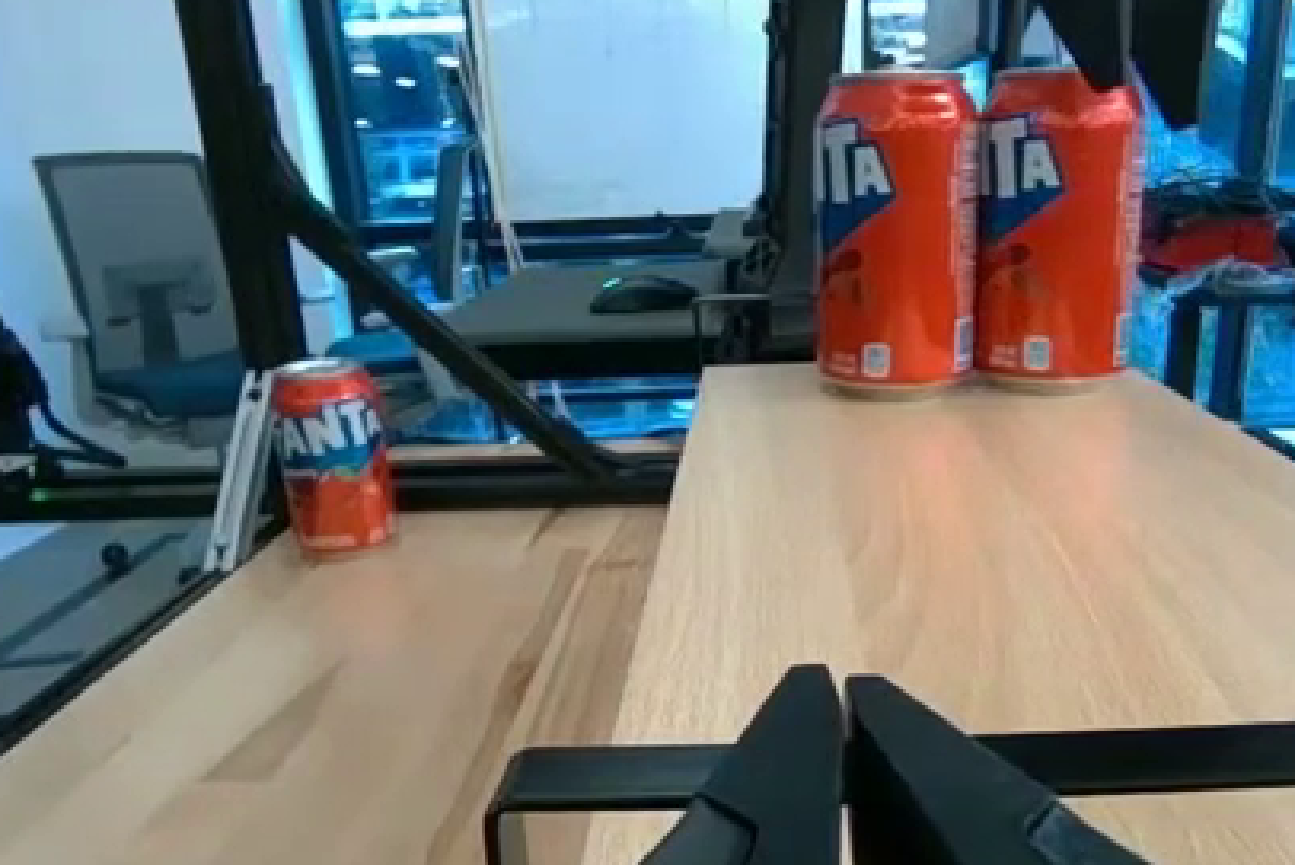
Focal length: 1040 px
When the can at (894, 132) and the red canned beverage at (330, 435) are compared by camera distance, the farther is the red canned beverage.
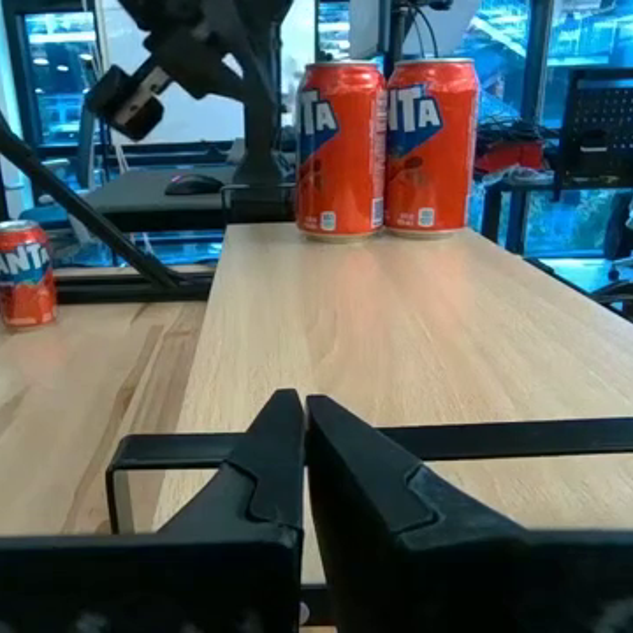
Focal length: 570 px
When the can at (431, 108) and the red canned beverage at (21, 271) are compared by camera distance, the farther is the red canned beverage.
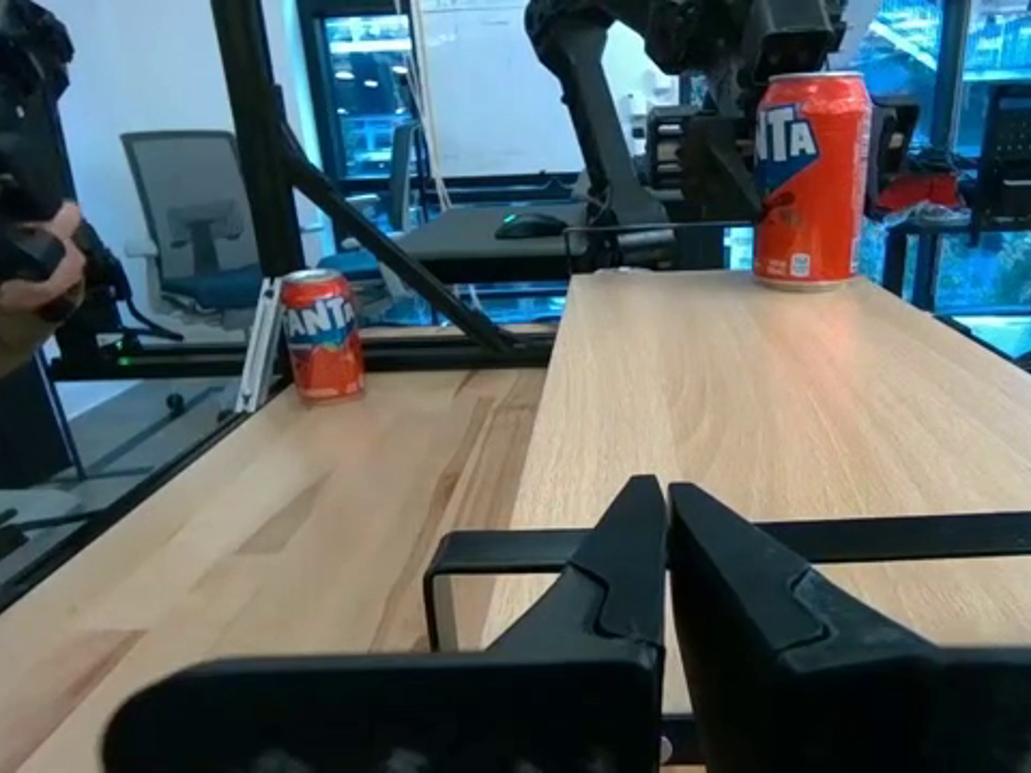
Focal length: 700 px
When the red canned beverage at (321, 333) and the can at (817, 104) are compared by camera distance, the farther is the red canned beverage.
